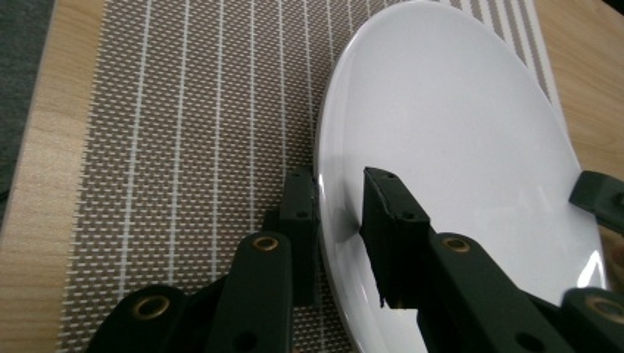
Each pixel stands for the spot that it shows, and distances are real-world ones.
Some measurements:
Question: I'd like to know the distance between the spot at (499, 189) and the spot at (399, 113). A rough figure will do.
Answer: 3 in

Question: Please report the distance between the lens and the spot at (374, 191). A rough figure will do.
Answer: 3 in

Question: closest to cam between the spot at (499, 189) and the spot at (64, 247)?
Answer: the spot at (64, 247)

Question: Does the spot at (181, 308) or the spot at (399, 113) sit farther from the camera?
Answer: the spot at (399, 113)

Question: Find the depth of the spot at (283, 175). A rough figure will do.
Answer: 5 in

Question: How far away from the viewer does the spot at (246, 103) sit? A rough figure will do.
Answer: 5 in

